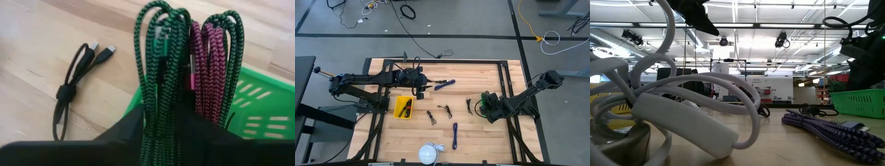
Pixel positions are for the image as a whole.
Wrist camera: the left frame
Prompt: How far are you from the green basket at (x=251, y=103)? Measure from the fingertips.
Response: 9 centimetres

